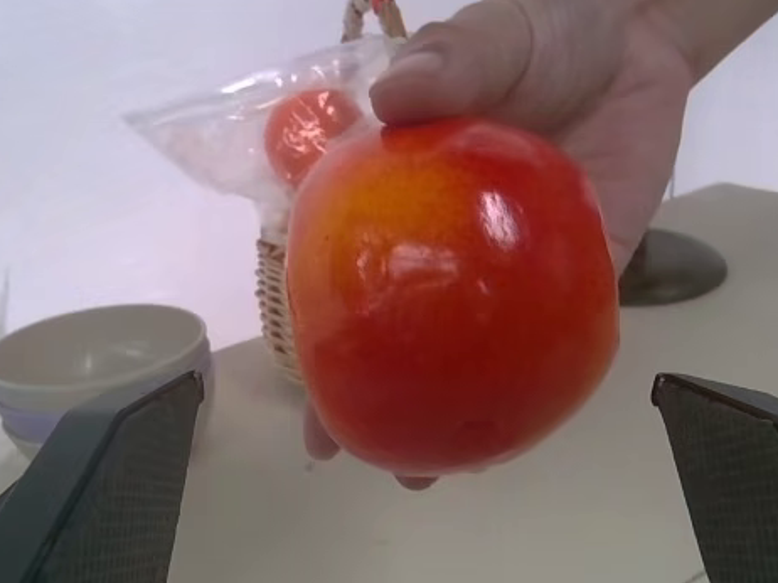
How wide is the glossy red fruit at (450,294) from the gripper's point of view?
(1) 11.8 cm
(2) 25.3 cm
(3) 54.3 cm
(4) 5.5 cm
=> (4)
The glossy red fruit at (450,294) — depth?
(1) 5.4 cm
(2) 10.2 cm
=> (2)
